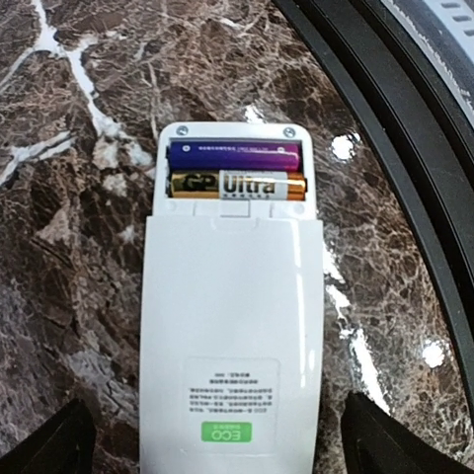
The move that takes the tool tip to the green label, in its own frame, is 1 millimeter left, 1 millimeter down and 4 millimeters back.
